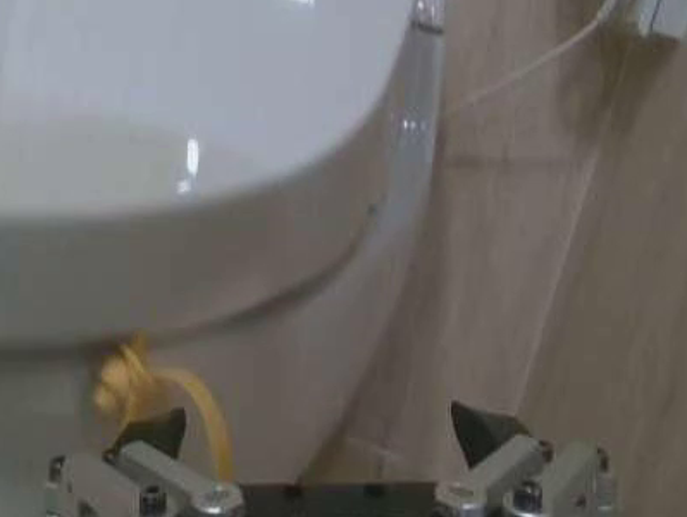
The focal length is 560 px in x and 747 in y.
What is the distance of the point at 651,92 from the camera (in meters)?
0.686

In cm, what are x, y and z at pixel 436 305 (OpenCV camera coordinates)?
(13.4, 5.0, 82.7)

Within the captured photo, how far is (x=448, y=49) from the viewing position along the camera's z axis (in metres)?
0.793

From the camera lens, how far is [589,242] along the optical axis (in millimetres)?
773

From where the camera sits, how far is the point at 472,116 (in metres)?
0.792

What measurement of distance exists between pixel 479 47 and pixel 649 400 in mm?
399

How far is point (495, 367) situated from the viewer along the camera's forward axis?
32.30 inches

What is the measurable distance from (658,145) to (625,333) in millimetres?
165

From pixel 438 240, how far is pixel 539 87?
0.202m

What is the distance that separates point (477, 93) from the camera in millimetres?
784

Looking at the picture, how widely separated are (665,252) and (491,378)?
0.273 metres

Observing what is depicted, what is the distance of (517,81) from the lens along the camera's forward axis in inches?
30.29

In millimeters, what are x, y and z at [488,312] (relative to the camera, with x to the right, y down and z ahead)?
(204, 56, 809)

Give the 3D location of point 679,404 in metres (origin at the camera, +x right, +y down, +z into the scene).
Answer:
(0.313, 0.102, 0.544)

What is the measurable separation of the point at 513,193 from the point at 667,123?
0.191m

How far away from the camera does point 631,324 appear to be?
0.662 metres

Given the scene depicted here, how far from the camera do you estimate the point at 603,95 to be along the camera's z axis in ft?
2.454
